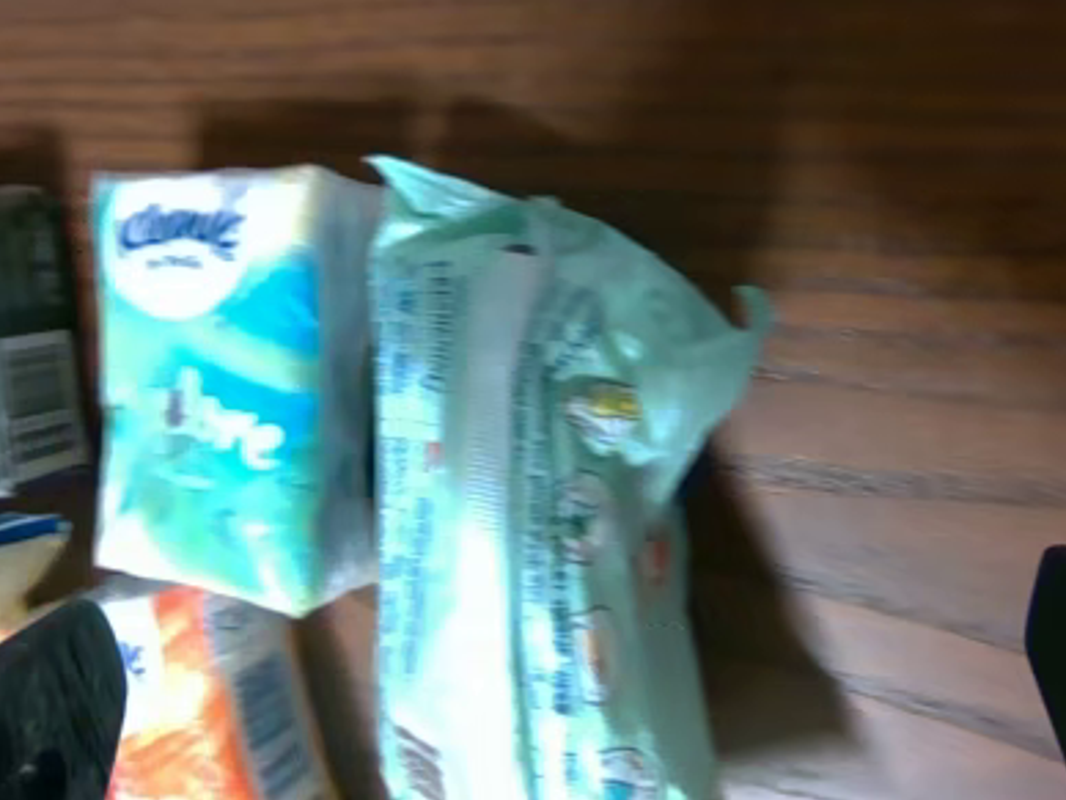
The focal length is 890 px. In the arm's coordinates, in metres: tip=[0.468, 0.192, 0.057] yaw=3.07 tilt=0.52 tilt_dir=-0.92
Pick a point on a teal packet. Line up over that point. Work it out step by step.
Teal packet: at (564, 361)
Going straight down, the gripper lands at: (639, 555)
Error right in the image ≈ -0.006 m
Error up in the image ≈ 0.030 m
Image right, in the arm's axes = (cos(yaw), sin(yaw)) = (cos(3.07), sin(3.07)) = (-0.997, 0.072)
Image up, in the arm's axes = (-sin(yaw), cos(yaw)) = (-0.072, -0.997)
Move = error right · image right + error up · image up = -0.006 · (-0.997, 0.072) + 0.030 · (-0.072, -0.997) = (0.004, -0.030) m
New position = tip + move = (0.468, 0.192) + (0.004, -0.030) = (0.472, 0.162) m
Distance to move = √(0.004² + (-0.030)²) = 0.030 m
Lined up before moving (within 0.02 m)? 0.030 ≥ 0.02, so no
